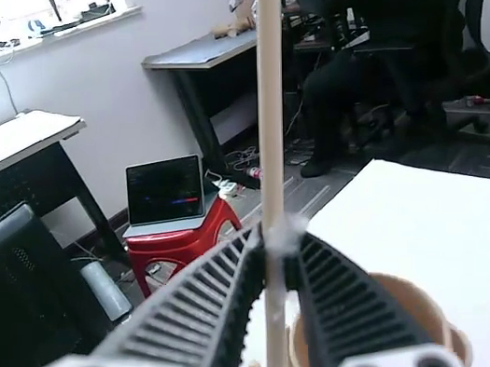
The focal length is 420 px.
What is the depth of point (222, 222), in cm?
131.3
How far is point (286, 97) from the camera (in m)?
2.343
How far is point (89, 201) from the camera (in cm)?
168.3
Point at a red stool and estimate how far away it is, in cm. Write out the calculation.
Pixel: (177, 248)
Endpoints: (133, 269), (237, 217)
Span in pixels = √((237 − 133)² + (269 − 217)²) = 116 px
Real span ≈ 34.4 cm
Depth = focal length × real span ÷ span in pixels = 420 × 34.4 ÷ 116 = 124.6 cm
